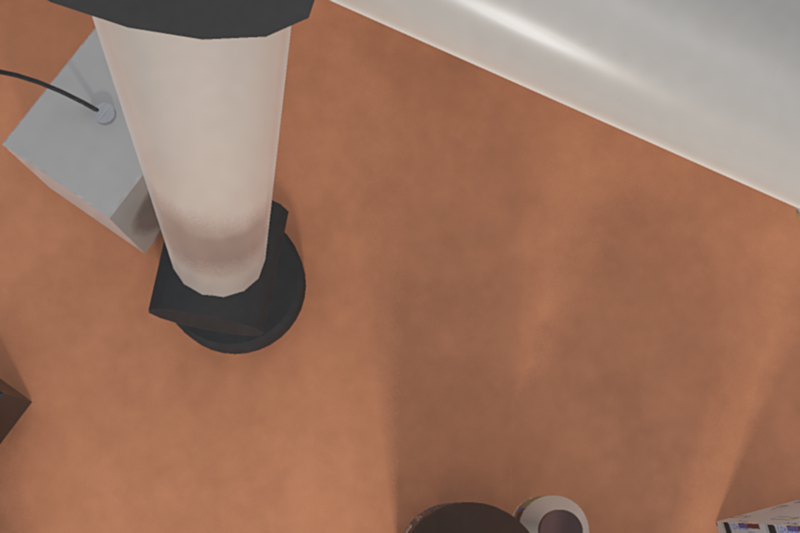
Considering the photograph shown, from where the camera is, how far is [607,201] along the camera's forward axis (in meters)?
0.942

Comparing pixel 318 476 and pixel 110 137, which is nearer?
pixel 110 137

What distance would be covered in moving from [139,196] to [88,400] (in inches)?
7.27

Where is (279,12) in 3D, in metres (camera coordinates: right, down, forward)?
(-0.028, -0.059, 0.257)

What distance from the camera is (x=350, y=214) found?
940mm

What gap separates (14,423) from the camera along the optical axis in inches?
35.34

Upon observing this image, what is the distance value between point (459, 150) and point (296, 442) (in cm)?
28.3

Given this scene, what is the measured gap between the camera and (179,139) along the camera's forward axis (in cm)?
42.1

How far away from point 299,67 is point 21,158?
25.5cm

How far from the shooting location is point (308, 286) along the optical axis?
0.927 m

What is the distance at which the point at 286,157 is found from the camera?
95.0 centimetres

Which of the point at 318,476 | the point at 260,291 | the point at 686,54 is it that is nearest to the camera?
the point at 686,54

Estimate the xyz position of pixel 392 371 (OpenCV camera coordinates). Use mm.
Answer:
(-7, 86, 912)

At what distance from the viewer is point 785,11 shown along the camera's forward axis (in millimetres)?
268

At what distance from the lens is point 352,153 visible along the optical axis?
95.1 centimetres

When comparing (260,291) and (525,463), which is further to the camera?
(525,463)

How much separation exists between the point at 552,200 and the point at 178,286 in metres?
0.334

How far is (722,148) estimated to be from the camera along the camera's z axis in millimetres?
292

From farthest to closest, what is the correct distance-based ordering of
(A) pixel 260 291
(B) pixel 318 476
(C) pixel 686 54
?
(B) pixel 318 476, (A) pixel 260 291, (C) pixel 686 54

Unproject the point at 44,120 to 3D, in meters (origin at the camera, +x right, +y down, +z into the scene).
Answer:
(-0.266, -0.110, 0.830)

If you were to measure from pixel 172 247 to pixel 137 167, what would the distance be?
17.9 cm

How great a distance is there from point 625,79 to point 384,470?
26.01 inches
